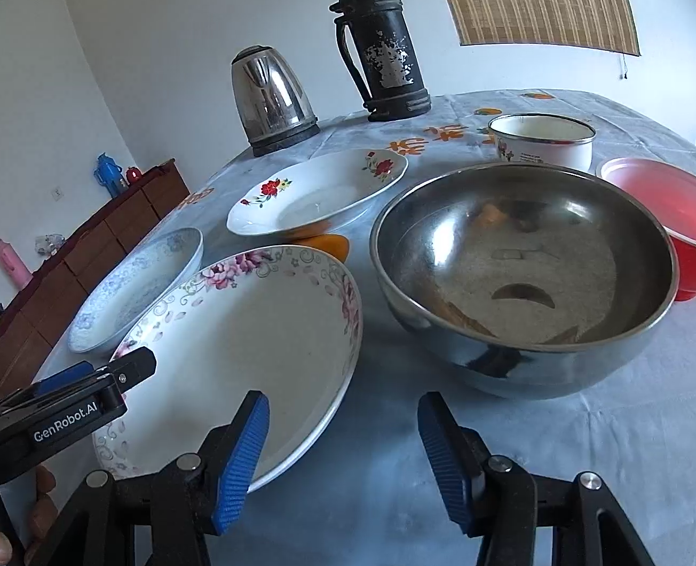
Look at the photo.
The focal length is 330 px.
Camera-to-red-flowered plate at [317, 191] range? 0.355 meters
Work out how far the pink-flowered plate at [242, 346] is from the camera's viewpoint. 0.193 meters
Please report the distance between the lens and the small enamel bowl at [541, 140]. 0.210 meters
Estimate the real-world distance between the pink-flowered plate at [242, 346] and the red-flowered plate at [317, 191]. 0.217 meters
